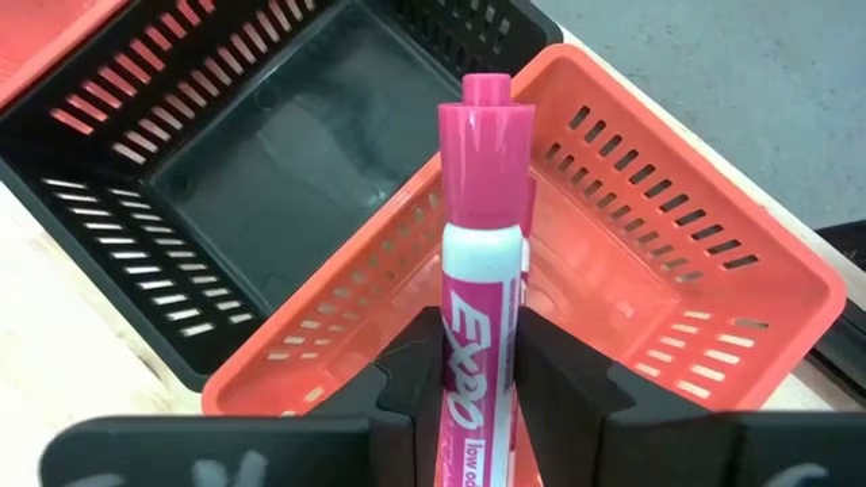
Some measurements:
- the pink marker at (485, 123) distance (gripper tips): 5 cm
